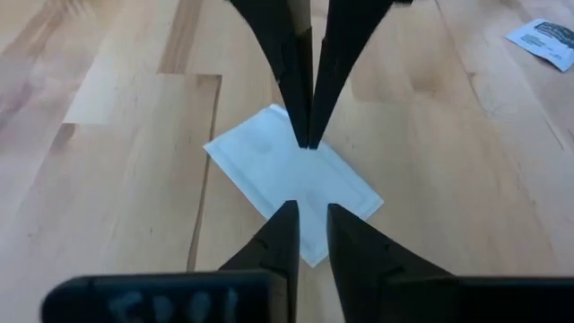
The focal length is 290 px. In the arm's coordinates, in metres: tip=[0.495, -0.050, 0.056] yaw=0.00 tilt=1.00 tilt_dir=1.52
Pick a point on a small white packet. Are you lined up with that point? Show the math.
Small white packet: pixel (543, 37)
Where the gripper would land if lowered straight down: (305, 249)
Gap right in the picture ~ 0.201 m
Gap up in the picture ~ 0.176 m
Picture right, in the arm's axes = (cos(yaw), sin(yaw)) = (cos(0.00), sin(0.00)) = (1.000, 0.000)
Picture up, in the arm's axes = (-sin(yaw), cos(yaw)) = (0.000, 1.000)
Move = gap right * picture right + gap up * picture up = 0.201 * (1.000, 0.000) + 0.176 * (0.000, 1.000) = (0.201, 0.176) m
Target = tip + move = (0.495, -0.050) + (0.201, 0.176) = (0.696, 0.126) m
Distance to move = sqrt(0.201**2 + 0.176**2) = 0.267 m
Lined up (within 0.02 m)? 0.267 >= 0.02, so no
